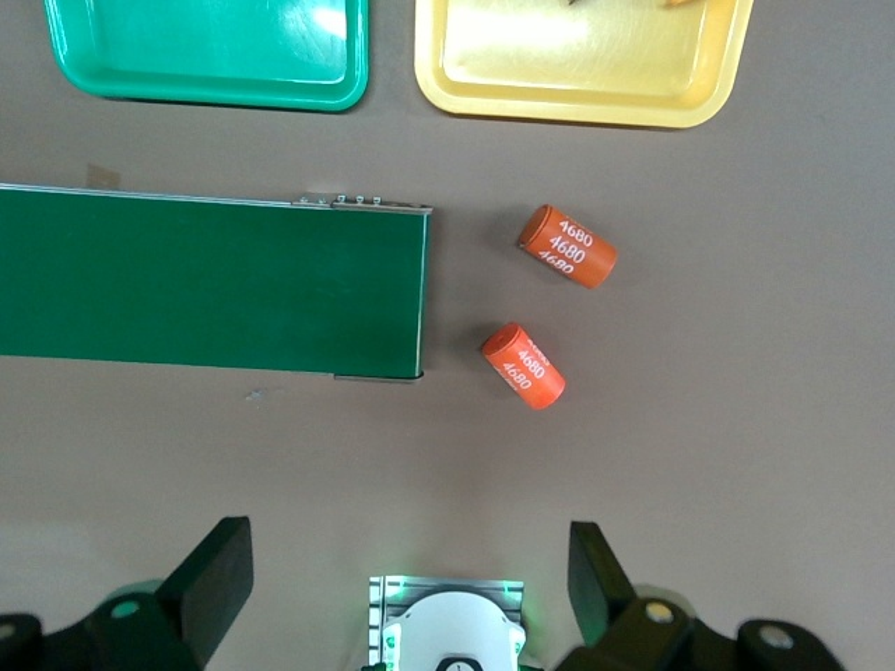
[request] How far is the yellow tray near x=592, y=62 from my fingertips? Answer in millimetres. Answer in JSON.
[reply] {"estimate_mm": 440}
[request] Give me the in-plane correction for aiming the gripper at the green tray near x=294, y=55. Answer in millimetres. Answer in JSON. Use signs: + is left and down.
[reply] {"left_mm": 119, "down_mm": -264}
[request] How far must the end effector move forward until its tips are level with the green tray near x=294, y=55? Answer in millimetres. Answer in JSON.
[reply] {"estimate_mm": 326}
